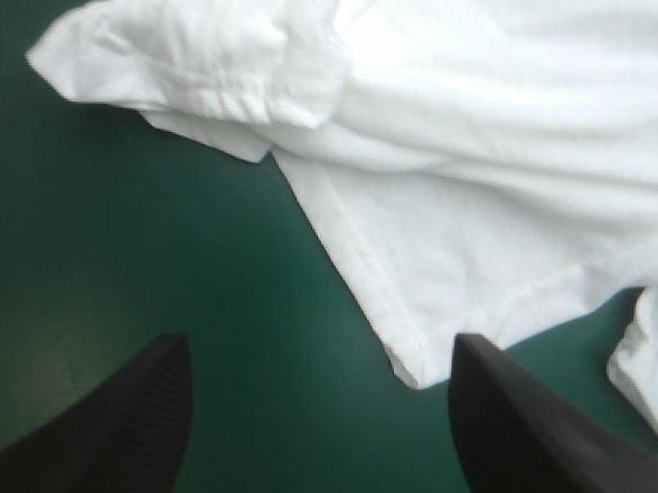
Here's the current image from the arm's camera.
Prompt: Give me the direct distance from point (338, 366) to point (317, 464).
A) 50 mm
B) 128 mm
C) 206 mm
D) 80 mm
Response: A

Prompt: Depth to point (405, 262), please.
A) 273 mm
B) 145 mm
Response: A

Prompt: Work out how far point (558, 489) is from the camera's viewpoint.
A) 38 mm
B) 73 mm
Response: B

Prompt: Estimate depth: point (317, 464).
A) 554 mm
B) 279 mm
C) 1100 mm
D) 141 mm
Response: B

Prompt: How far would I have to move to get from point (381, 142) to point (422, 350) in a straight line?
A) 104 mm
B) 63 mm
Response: A

